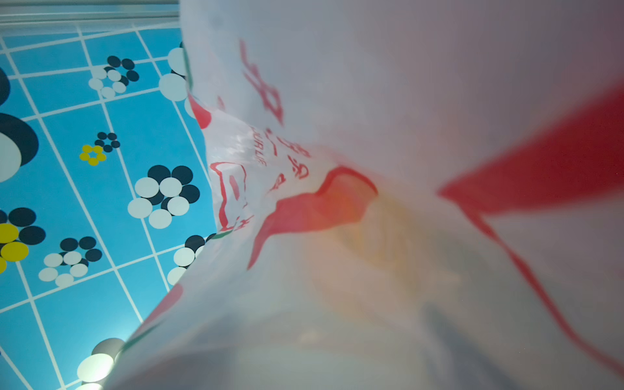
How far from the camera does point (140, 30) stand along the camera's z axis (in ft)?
1.19

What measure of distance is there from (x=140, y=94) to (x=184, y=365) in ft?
1.50

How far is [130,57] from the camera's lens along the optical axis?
14.29 inches

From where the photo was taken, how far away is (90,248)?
0.37m

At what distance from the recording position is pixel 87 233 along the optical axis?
0.36m

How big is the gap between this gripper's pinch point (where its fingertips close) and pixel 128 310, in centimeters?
49.6

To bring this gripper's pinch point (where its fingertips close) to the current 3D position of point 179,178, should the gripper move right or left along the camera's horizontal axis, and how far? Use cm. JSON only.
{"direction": "left", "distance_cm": 27.5}

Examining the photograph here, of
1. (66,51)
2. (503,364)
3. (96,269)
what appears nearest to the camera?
(503,364)

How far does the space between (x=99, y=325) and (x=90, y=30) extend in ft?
1.50

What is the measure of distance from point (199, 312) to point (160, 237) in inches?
16.33

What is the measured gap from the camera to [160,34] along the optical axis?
37.5 centimetres

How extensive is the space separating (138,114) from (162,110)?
36 millimetres

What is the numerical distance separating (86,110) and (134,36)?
0.14 metres

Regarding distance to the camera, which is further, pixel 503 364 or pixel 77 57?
pixel 77 57

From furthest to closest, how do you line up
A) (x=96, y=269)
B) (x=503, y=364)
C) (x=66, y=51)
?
(x=96, y=269) > (x=66, y=51) > (x=503, y=364)

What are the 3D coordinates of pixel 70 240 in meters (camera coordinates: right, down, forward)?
(-0.414, 0.076, 0.354)

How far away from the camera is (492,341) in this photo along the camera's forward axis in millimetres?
66

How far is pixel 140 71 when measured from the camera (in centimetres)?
37.1

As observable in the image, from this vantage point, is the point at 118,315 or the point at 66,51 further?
the point at 118,315

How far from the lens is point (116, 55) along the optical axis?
0.36 m

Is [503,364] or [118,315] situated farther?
[118,315]

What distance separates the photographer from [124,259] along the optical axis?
0.39 m

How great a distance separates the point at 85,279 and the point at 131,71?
1.098 feet

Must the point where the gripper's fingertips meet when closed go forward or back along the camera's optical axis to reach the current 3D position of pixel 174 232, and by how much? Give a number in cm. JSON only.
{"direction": "forward", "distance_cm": 32.2}

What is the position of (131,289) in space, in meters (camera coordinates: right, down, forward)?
(-0.353, 0.169, 0.398)

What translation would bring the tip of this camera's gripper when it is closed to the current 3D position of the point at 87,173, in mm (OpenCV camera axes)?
(-389, -78, 261)

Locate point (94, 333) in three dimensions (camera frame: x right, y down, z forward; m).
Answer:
(-0.402, 0.232, 0.381)
